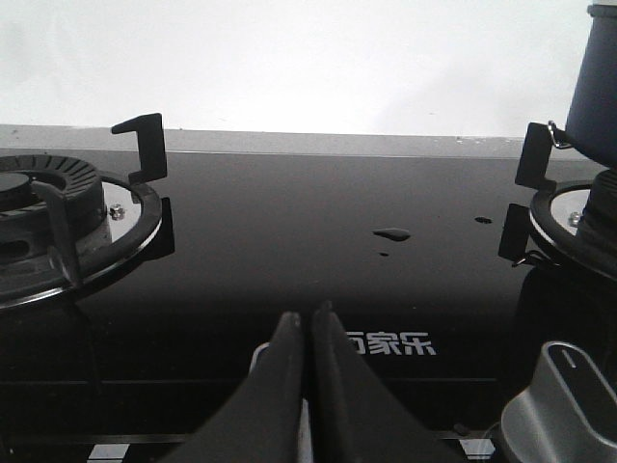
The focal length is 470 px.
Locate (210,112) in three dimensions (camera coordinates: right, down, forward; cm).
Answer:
(-11.2, -11.1, 53.6)

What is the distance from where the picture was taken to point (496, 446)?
6.78 inches

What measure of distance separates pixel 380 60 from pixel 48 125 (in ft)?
1.234

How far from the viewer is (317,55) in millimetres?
517

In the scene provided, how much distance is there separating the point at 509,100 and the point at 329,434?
0.553 metres

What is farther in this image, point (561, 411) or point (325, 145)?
point (325, 145)

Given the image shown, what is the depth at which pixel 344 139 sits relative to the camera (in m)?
0.532

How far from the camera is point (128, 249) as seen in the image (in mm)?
278

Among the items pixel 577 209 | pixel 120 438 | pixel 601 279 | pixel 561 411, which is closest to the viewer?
pixel 561 411

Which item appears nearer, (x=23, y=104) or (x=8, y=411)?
(x=8, y=411)

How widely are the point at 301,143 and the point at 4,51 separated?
323mm

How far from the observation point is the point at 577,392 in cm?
14.6

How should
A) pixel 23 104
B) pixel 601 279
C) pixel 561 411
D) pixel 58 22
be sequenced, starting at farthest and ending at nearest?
pixel 23 104 → pixel 58 22 → pixel 601 279 → pixel 561 411

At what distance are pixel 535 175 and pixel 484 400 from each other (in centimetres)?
23.0

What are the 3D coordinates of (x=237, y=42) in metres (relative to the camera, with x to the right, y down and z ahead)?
(-0.076, -0.178, 0.506)

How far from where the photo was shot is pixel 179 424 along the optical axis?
17.7 centimetres

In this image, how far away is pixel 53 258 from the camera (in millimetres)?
261

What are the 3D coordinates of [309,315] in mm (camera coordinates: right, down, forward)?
(0, 53, 239)

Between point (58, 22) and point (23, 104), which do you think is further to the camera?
point (23, 104)

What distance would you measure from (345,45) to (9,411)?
44.7 cm

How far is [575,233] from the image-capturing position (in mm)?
314

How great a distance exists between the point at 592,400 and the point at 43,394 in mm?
196

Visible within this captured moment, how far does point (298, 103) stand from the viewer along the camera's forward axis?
538 millimetres
